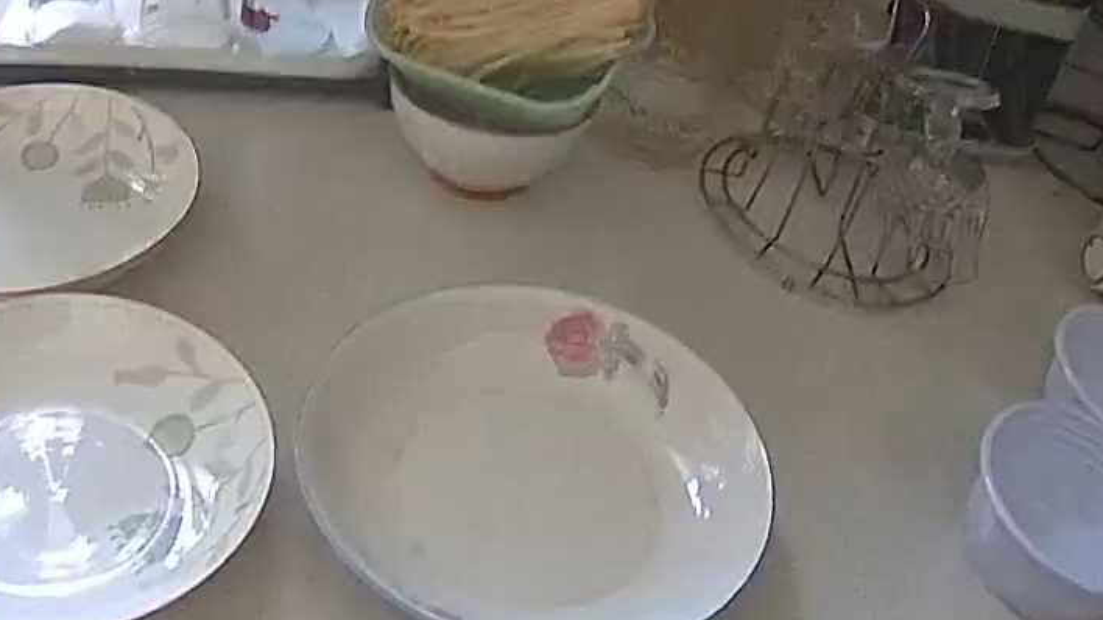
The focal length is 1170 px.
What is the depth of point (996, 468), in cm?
50.7
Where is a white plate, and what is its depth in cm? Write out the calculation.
Location: (532, 469)
Edge pixels: (305, 405), (765, 537)
Size in the image = √((765 - 305)² + (537 - 405)²) = 479 px
True size ≈ 20.1 cm
Distance from the camera = focal length · true size / size in the image = 1170 · 20.1 / 479 = 49.1 cm
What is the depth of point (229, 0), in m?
0.73
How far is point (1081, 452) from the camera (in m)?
0.52
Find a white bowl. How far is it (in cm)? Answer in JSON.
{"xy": [471, 159], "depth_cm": 60.9}
